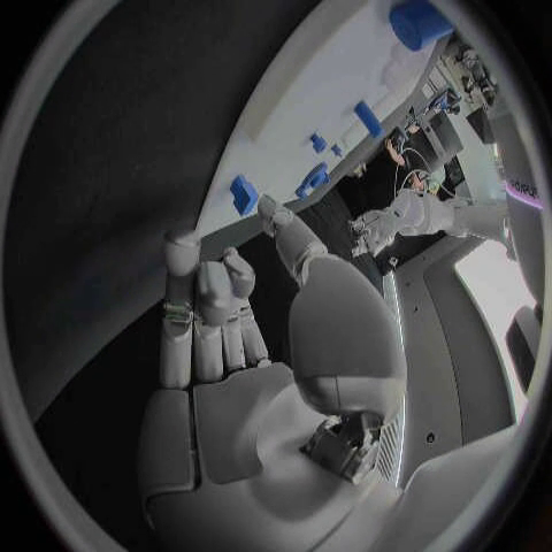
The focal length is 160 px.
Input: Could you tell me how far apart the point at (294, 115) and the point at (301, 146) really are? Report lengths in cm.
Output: 5.5 centimetres
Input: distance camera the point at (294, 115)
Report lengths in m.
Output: 0.086 metres
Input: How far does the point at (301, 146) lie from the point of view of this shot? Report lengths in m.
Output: 0.137 metres
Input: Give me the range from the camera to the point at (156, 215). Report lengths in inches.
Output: 3.7 inches
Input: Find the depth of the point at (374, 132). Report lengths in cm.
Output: 12.1 centimetres
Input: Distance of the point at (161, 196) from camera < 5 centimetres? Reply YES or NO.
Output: NO
